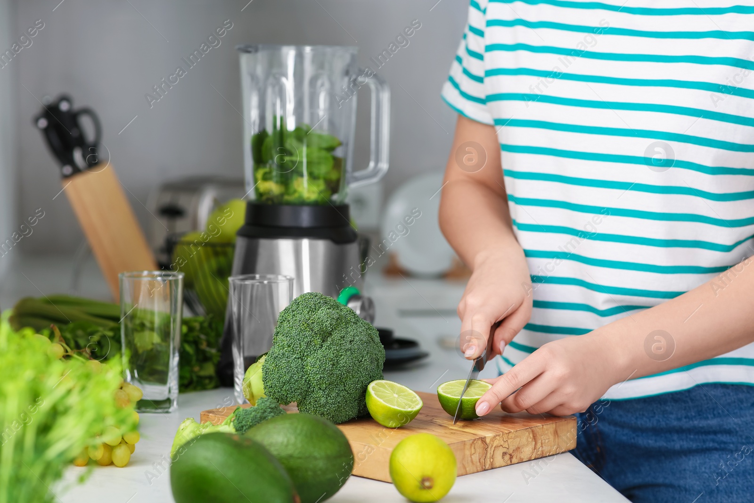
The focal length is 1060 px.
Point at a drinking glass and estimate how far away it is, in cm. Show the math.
Location: (151, 335)
Edges: (149, 271), (154, 411)
Size in pixels = √((154 − 149)² + (411 − 271)²) = 140 px
Real size ≈ 14.4 cm
Depth = focal length × real size ÷ size in pixels = 1060 × 14.4 ÷ 140 = 109.0 cm
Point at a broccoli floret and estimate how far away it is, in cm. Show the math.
Location: (322, 359)
Edges: (302, 295), (343, 421)
Size in pixels = √((343 − 302)² + (421 − 295)²) = 133 px
Real size ≈ 12.1 cm
Depth = focal length × real size ÷ size in pixels = 1060 × 12.1 ÷ 133 = 96.4 cm
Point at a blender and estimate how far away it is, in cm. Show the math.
Location: (305, 170)
Edges: (230, 384), (315, 46)
Size in pixels = √((315 − 230)² + (384 − 46)²) = 349 px
Real size ≈ 42.5 cm
Depth = focal length × real size ÷ size in pixels = 1060 × 42.5 ÷ 349 = 129.1 cm
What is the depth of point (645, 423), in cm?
107.0
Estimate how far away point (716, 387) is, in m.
1.066
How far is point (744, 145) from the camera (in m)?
1.043
